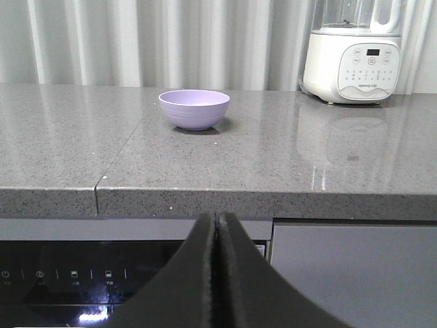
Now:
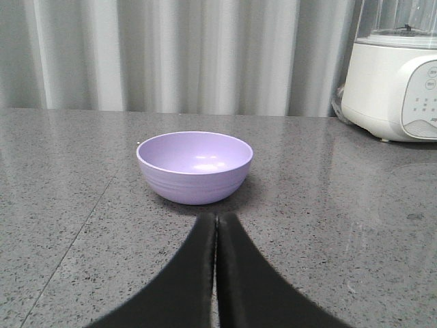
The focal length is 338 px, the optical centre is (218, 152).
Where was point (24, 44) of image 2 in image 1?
[65, 37]
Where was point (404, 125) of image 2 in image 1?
[340, 90]
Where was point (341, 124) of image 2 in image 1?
[304, 95]
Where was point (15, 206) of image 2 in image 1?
[86, 130]
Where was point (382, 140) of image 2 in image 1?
[328, 103]
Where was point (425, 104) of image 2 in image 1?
[353, 75]
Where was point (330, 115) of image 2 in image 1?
[297, 89]
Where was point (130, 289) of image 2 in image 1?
[161, 156]
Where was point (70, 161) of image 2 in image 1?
[111, 112]
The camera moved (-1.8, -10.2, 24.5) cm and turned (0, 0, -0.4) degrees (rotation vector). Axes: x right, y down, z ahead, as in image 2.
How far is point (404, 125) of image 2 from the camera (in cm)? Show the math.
In image 1: (340, 90)
Lens distortion: small
Without the rotation = (340, 90) rotated by (0, 0, 0.4) degrees = (340, 91)
Parallax in x = 340 - 404 = -64 px
Pixels from centre = 340 - 218 = 122 px
Depth = (focal length * move right - pixels from centre * move ahead) / parallax = (338 * (-1.8) - 122 * 24.5) / (-64) = (-608.4 - 2989) / (-64) = -3597.4 / (-64) = 56.2 cm
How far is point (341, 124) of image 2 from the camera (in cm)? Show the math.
In image 1: (304, 95)
Lens distortion: small
Without the rotation = (304, 95) rotated by (0, 0, 0.4) degrees = (304, 96)
Parallax in x = 304 - 341 = -37 px
Pixels from centre = 304 - 218 = 86 px
Depth = (focal length * move right - pixels from centre * move ahead) / parallax = (338 * (-1.8) - 86 * 24.5) / (-37) = (-608.4 - 2107) / (-37) = -2715.4 / (-37) = 73.4 cm
